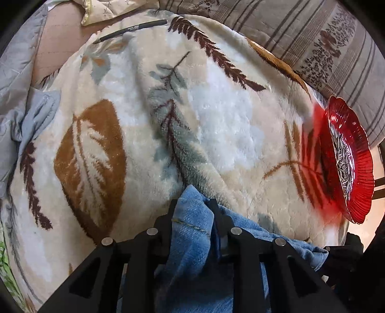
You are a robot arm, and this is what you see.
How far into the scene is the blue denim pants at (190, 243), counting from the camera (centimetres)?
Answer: 7.5cm.
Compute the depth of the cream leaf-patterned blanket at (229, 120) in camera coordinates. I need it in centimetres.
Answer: 15.0cm.
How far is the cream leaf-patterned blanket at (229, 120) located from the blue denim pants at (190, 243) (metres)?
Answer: 0.125m.
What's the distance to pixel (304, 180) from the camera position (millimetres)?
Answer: 141mm.
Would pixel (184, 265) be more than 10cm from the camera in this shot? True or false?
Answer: False.
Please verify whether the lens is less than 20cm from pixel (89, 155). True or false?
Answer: True.
